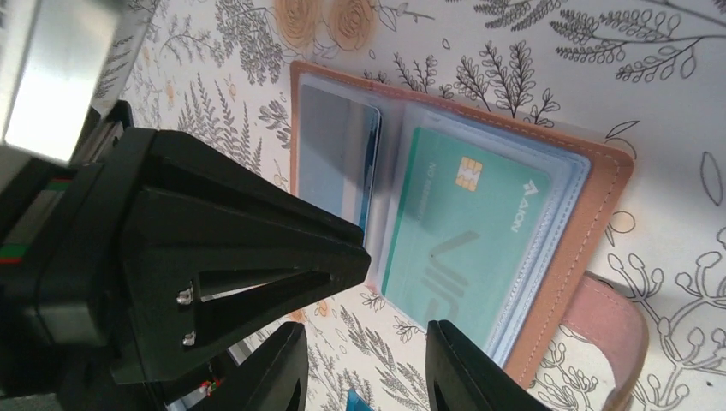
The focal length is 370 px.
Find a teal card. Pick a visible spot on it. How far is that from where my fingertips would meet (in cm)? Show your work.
Where the fingertips would meet: pixel (372, 339), depth ≈ 9.5 cm
Teal card: pixel (475, 194), depth ≈ 12.9 cm
Forward = object depth - fingertip depth = 12.9 - 9.5 = 3.4 cm
Right of the fingertips ≈ 3.7 cm
Down from the fingertips ≈ -3.9 cm
Total distance = sqrt(forward^2 + right^2 + down^2) = sqrt(3.4^2 + 3.7^2 + (-3.9)^2) = 6.4 cm
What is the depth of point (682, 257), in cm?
10.1
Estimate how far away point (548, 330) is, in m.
0.130
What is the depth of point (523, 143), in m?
0.117
